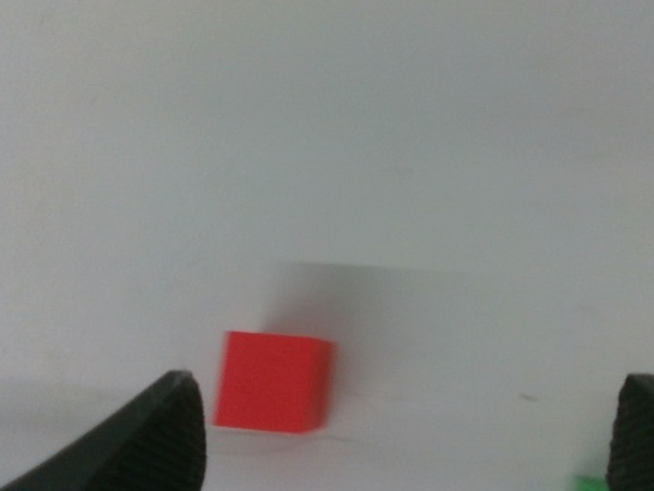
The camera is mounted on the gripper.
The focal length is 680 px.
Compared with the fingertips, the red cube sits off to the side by 6 centimeters left.
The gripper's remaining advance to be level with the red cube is 21 centimeters.
